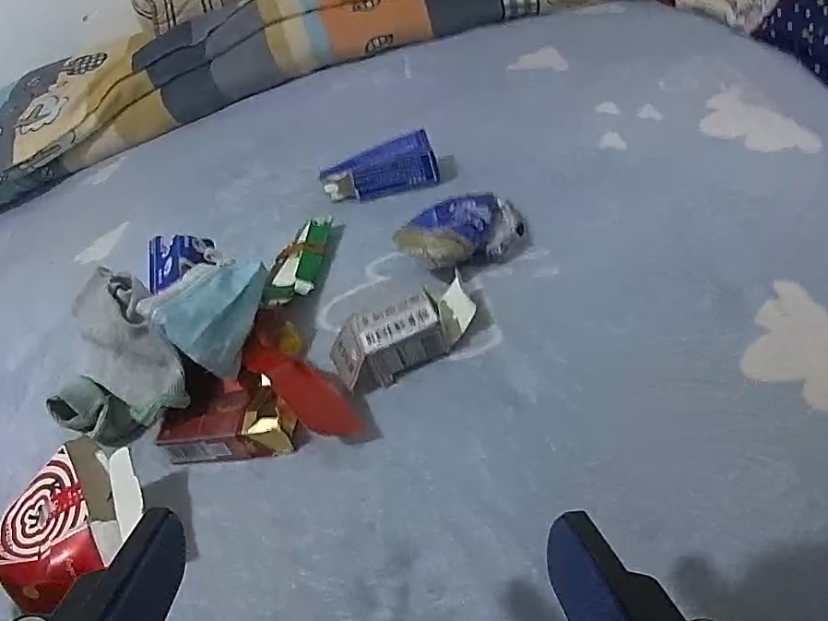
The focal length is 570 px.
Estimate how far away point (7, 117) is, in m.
0.894
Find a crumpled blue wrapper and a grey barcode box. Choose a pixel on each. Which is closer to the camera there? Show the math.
Crumpled blue wrapper: at (464, 228), depth: about 35.7 cm
Grey barcode box: at (390, 339), depth: about 30.9 cm
Compare the depths: 30.9 < 35.7
Answer: grey barcode box
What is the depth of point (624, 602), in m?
0.078
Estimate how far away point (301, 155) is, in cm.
60.1
